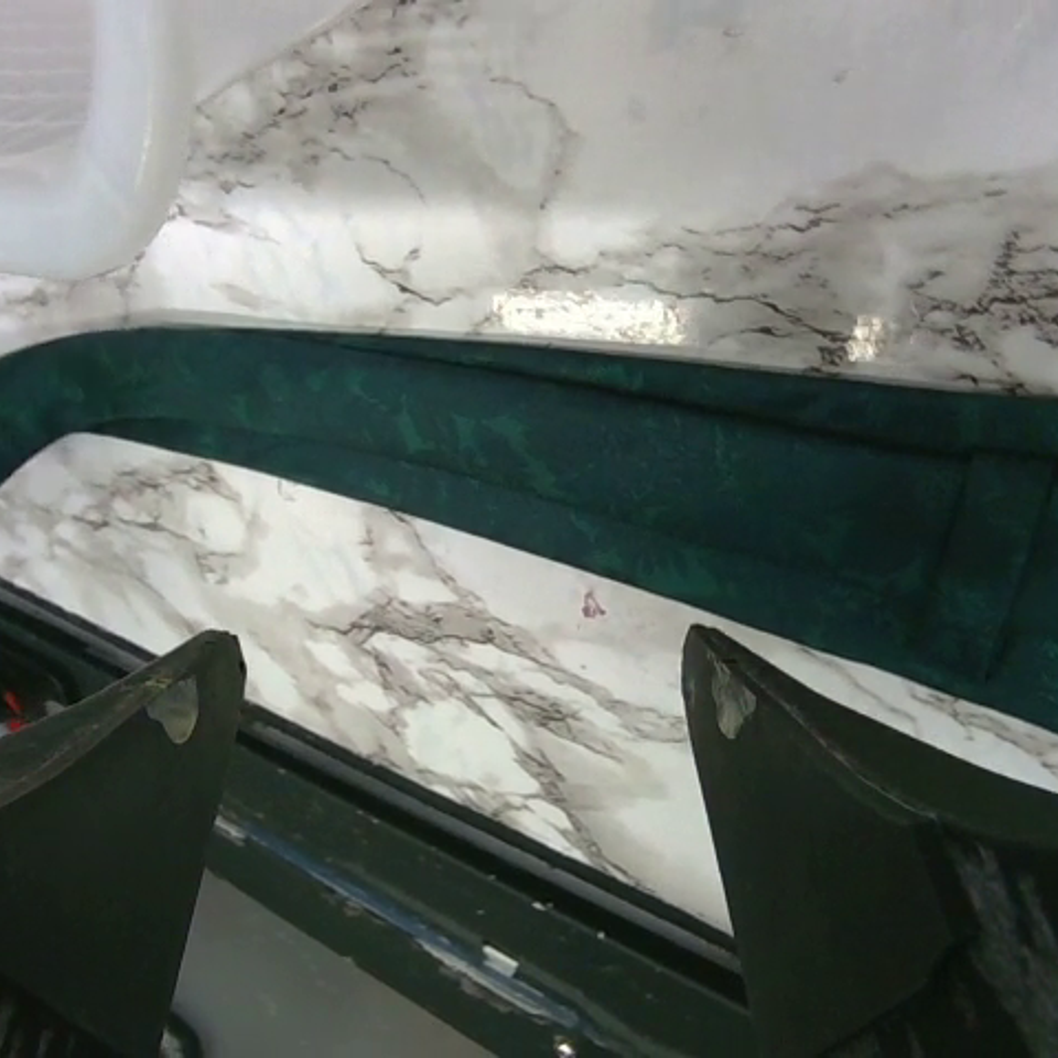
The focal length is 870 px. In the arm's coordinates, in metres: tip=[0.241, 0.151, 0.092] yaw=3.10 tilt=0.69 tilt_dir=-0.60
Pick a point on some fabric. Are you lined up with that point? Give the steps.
Fabric: pixel (979, 545)
Where the gripper would land, going straight down: (640, 492)
Gap right in the image ≈ 0.070 m
Gap up in the image ≈ 0.011 m (as if seen from straight overhead; perspective puts the point's pixel below the landing spot)
Image right, in the arm's axes = (cos(yaw), sin(yaw)) = (cos(3.10), sin(3.10)) = (-0.999, 0.042)
Image up, in the arm's axes = (-sin(yaw), cos(yaw)) = (-0.042, -0.999)
Move = gap right * image right + gap up * image up = 0.070 * (-0.999, 0.042) + 0.011 * (-0.042, -0.999) = (-0.070, -0.008) m
New position = tip + move = (0.241, 0.151) + (-0.070, -0.008) = (0.171, 0.143) m
Length of the move = sqrt((-0.070)^2 + (-0.008)^2) = 0.070 m
Lined up (within 0.02 m)? 0.070 >= 0.02, so no
